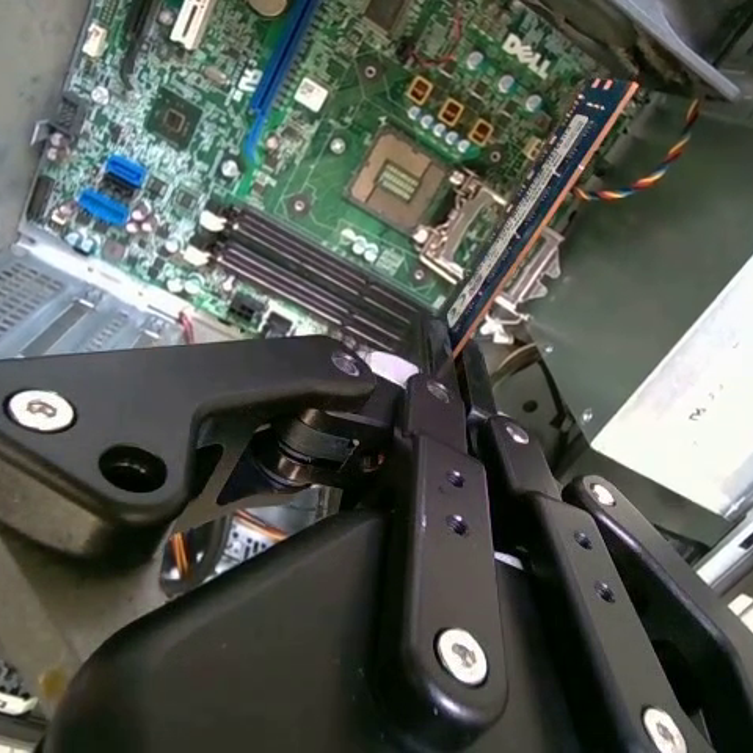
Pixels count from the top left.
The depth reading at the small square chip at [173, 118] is 30 centimeters.
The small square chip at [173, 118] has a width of 2 centimeters.
